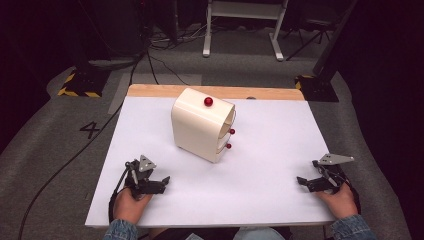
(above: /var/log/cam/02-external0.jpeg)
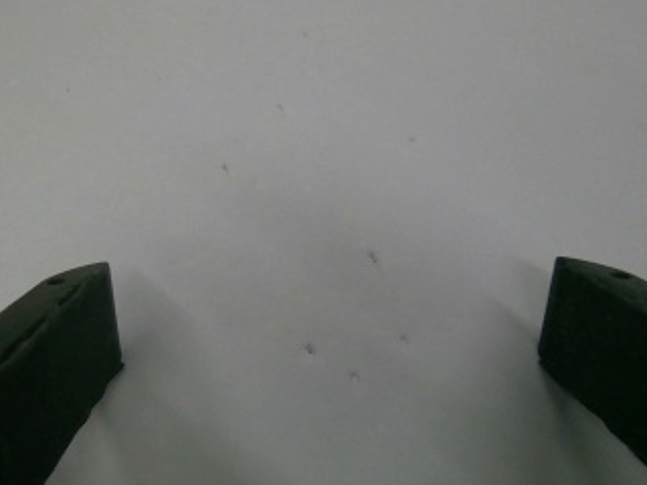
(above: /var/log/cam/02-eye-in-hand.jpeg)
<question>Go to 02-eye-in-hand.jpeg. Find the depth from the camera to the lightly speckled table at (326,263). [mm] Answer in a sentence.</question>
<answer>From where the picture was taken, the lightly speckled table at (326,263) is about 105 mm away.</answer>
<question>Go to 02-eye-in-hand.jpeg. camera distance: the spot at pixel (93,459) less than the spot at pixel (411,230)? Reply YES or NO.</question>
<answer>YES</answer>
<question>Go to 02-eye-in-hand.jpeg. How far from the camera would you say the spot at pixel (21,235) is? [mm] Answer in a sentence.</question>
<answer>By my estimate, the spot at pixel (21,235) is 102 mm from the camera.</answer>
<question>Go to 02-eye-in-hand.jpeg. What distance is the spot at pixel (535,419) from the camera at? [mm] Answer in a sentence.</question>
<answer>The spot at pixel (535,419) lies at roughly 89 mm from the camera.</answer>
